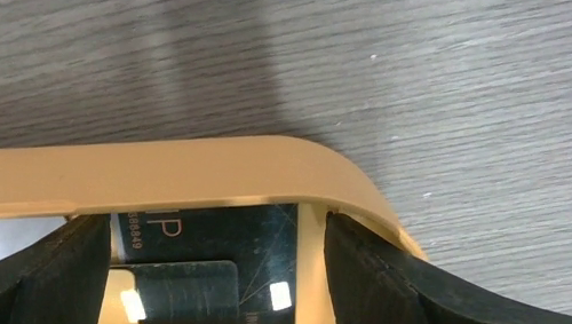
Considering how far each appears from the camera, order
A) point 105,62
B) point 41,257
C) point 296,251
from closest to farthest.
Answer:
1. point 41,257
2. point 105,62
3. point 296,251

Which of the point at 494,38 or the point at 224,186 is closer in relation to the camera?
the point at 224,186

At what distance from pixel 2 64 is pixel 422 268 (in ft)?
0.384

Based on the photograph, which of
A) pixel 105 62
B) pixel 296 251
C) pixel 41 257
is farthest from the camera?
pixel 296 251

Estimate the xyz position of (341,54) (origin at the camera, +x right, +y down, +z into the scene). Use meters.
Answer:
(0.015, -0.030, 0.139)

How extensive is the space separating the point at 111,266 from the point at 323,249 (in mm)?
68

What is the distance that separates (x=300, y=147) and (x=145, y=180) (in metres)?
0.044

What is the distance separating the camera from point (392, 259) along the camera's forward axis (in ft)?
0.343

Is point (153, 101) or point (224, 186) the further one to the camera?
point (153, 101)

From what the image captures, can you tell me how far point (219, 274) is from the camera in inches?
6.17

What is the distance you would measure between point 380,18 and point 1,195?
10.5 cm

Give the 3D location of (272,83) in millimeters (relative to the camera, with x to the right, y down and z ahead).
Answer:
(-4, -22, 139)

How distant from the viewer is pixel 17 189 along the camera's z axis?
0.106m

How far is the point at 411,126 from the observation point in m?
0.151

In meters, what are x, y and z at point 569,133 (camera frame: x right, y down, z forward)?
(0.084, -0.009, 0.159)

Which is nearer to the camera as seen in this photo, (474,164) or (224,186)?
(224,186)

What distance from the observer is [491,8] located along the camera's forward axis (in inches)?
5.48

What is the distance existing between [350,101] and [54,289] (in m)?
0.093

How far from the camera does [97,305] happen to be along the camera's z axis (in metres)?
0.128

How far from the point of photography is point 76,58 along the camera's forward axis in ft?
0.423

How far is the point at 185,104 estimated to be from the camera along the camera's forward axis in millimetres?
139

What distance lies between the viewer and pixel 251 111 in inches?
5.60

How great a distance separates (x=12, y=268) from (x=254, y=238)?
0.077 meters
